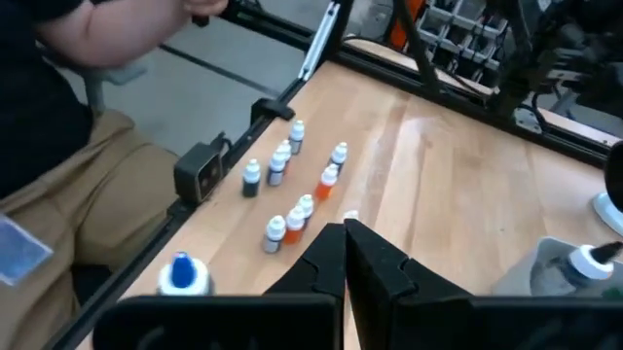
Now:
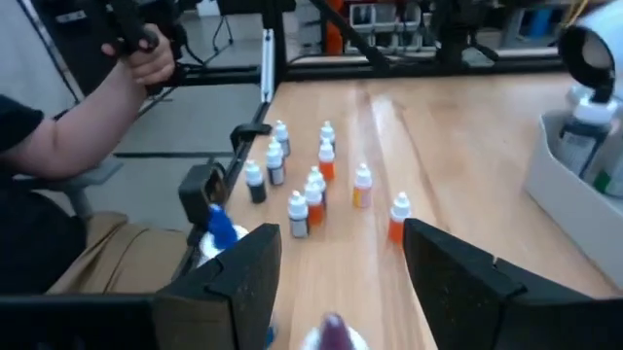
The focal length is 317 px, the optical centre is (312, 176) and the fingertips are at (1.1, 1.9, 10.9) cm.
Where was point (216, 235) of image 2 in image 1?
[177, 274]
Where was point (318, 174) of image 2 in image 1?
[310, 201]
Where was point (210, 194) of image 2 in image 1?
[203, 179]
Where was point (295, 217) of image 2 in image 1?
[270, 236]
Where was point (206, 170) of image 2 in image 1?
[208, 154]
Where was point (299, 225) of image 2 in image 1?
[271, 243]
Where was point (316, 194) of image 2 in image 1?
[299, 221]
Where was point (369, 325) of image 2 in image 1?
out of view
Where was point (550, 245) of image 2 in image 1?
out of view
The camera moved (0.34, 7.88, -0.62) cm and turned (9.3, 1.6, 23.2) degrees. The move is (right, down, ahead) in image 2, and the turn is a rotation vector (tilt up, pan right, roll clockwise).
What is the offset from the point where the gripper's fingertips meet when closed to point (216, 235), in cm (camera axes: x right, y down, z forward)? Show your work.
In image 1: (177, 274)
Lens distortion: small
Without the rotation = (177, 274) rotated by (-9.3, -1.6, -23.2) degrees = (220, 387)
Shift in y = 387 − 235 = 152 px
Pixels from centre = 387 − 176 = 211 px
Depth = (focal length × move down − pixels from centre × move ahead) ÷ shift = (317 × 7.88 − 211 × (-0.62)) ÷ 152 = (2497.96 − (-130.82)) ÷ 152 = 2628.78 ÷ 152 = 17.3 cm
Right of the camera = (x − centre x) × depth ÷ focal length = (216 − 312) × 17.3 ÷ 317 = -5.2 cm
Down from the camera = (y − centre y) × depth ÷ focal length = (235 − 176) × 17.3 ÷ 317 = 3.2 cm
From the fingertips = (right, down, depth) − fingertips = (-5.2, 3.2, 17.3) − (1.1, 1.9, 10.9) = (-6.3, 1.3, 6.4) cm
Between the fingers? no
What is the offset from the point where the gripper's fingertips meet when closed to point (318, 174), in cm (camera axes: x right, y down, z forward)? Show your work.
In image 1: (310, 201)
Lens distortion: small
Without the rotation = (310, 201) rotated by (-9.3, -1.6, -23.2) degrees = (322, 253)
Shift in y = 253 − 174 = 79 px
Pixels from centre = 253 − 176 = 77 px
Depth = (focal length × move down − pixels from centre × move ahead) ÷ shift = (317 × 7.88 − 77 × (-0.62)) ÷ 79 = (2497.96 − (-47.74)) ÷ 79 = 2545.7 ÷ 79 = 32.2 cm
Right of the camera = (x − centre x) × depth ÷ focal length = (318 − 312) × 32.2 ÷ 317 = 0.6 cm
Down from the camera = (y − centre y) × depth ÷ focal length = (174 − 176) × 32.2 ÷ 317 = -0.2 cm
From the fingertips = (right, down, depth) − fingertips = (0.6, -0.2, 32.2) − (1.1, 1.9, 10.9) = (-0.5, -2.1, 21.3) cm
Between the fingers? no
